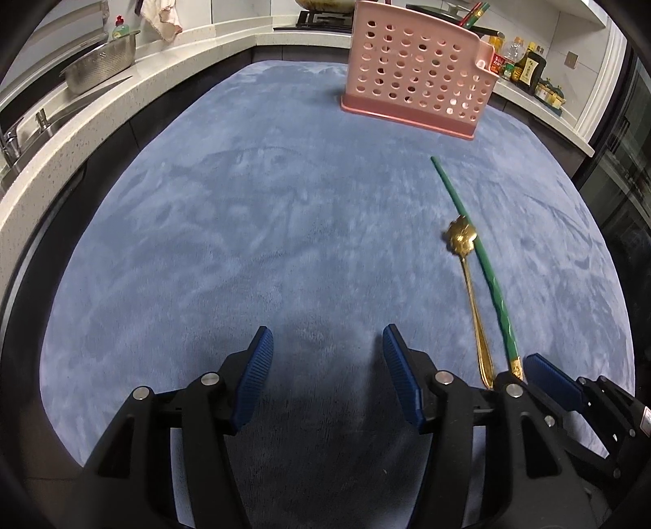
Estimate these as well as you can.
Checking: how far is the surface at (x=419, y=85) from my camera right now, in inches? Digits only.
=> 8.5
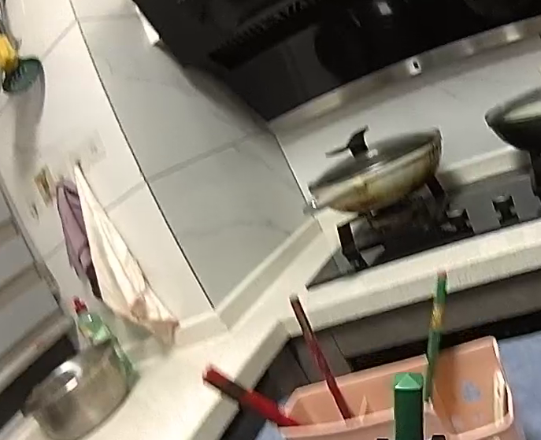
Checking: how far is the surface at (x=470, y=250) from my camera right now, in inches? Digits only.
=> 30.2
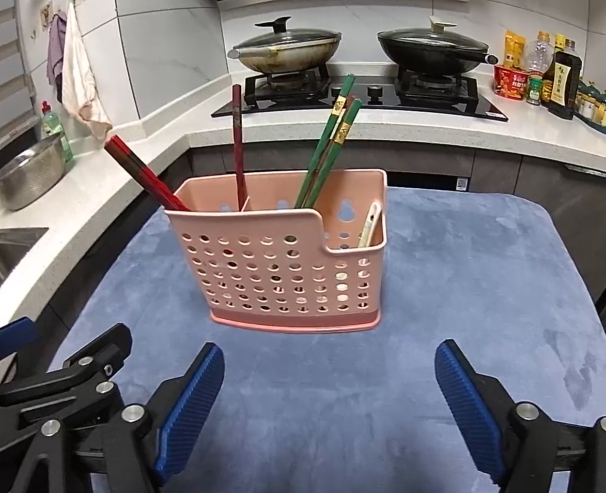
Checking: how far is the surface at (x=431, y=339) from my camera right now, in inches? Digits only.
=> 11.4
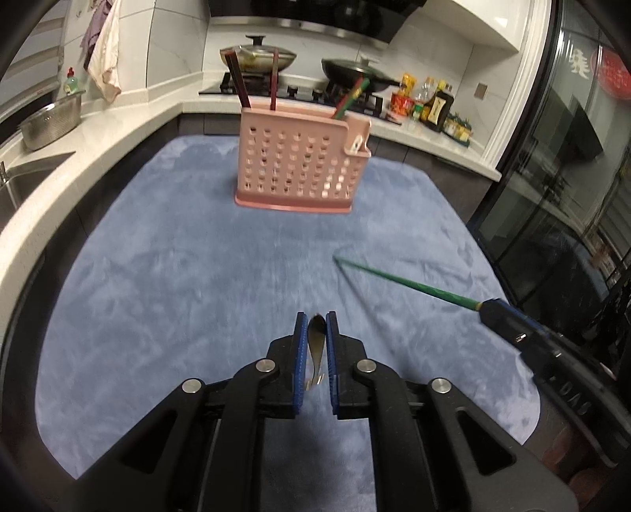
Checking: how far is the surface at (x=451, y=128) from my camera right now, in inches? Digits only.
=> 39.8
